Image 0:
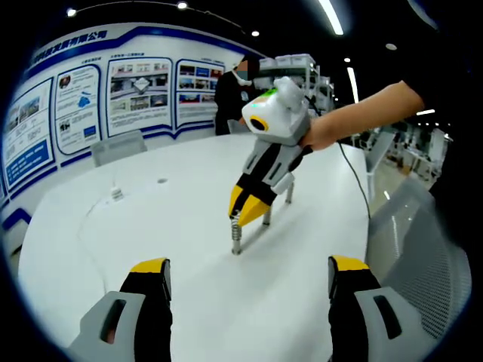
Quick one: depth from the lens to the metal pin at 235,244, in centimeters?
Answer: 24.6 centimetres
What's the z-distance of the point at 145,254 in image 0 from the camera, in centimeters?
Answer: 22.8 centimetres
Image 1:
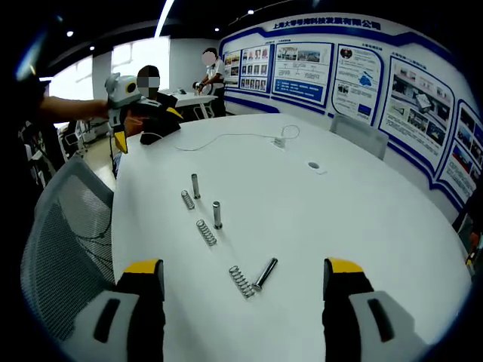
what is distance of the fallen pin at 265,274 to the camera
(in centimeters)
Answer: 21.0 centimetres
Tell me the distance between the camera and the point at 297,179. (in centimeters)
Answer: 42.8 centimetres
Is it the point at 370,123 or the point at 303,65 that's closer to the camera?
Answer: the point at 370,123
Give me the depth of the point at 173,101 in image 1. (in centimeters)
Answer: 100.3 centimetres
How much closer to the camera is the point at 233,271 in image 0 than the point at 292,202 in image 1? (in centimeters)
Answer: 12.6 centimetres
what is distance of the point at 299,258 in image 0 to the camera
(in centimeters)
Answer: 24.6 centimetres
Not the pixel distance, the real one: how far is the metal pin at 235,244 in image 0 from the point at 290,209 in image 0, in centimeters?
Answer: 18.8 centimetres
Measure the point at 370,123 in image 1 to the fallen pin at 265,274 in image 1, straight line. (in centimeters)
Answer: 218.6 centimetres
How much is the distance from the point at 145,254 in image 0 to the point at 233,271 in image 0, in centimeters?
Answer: 16.4 centimetres
